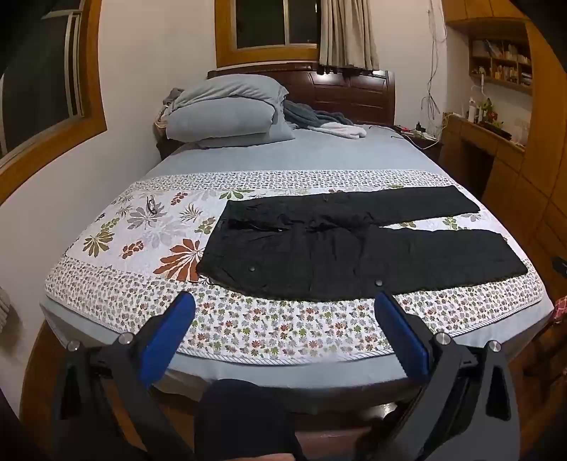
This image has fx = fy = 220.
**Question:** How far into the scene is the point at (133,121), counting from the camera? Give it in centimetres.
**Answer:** That's 134.3 centimetres.

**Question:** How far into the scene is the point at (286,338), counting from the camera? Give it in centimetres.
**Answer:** That's 35.6 centimetres.

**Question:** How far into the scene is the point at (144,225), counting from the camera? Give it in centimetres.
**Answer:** That's 62.7 centimetres.

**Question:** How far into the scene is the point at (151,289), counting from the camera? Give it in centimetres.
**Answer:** That's 42.0 centimetres.

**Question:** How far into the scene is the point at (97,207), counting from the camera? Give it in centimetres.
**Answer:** That's 111.7 centimetres.

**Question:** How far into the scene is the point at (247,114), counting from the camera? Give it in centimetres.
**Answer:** That's 113.1 centimetres.

